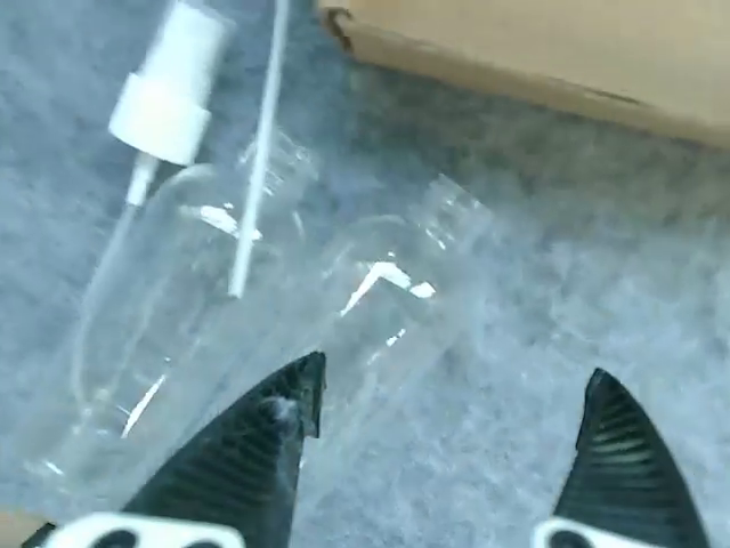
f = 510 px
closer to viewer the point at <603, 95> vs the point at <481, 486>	point at <603, 95>
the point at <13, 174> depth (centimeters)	16
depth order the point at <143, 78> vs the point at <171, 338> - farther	point at <171, 338>
